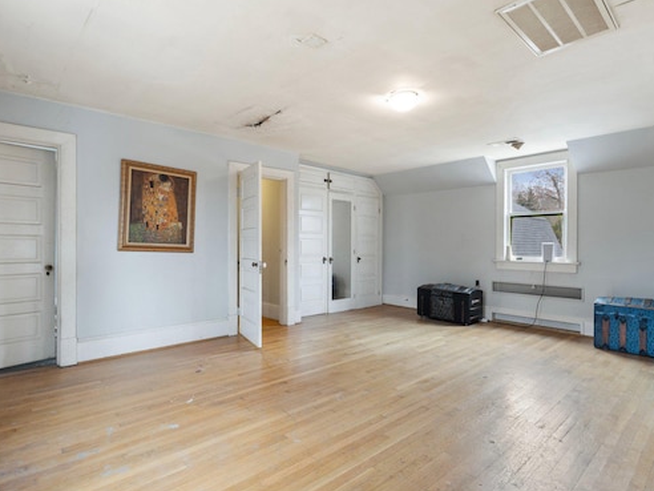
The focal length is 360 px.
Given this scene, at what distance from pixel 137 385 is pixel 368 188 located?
5.26 metres

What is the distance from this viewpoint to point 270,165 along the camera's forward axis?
17.0 feet

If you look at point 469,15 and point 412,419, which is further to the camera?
point 412,419

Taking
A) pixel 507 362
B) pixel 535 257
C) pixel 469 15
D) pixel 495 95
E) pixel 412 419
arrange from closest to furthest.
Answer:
pixel 469 15, pixel 412 419, pixel 495 95, pixel 507 362, pixel 535 257

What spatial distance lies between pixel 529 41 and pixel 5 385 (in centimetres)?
489

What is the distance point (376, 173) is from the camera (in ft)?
22.8

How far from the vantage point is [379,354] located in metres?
4.09

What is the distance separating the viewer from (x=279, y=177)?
17.5 feet

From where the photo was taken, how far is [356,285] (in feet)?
22.9

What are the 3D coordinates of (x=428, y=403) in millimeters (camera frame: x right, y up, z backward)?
(802, -1239, -2842)

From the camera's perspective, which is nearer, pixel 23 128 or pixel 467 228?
pixel 23 128

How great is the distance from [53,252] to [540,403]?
4.73 metres

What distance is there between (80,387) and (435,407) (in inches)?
115

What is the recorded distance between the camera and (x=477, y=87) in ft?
10.1

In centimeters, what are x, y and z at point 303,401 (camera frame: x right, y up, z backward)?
(-18, -123, -288)

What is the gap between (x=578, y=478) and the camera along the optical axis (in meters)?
1.94

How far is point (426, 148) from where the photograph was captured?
16.8ft

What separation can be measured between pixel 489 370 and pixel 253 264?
2.79 metres

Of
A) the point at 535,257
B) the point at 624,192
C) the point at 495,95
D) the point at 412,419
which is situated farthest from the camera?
the point at 535,257

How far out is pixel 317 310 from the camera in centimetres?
629

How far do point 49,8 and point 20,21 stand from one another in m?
0.32

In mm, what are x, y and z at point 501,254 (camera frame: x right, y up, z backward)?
(2843, -147, -5797)
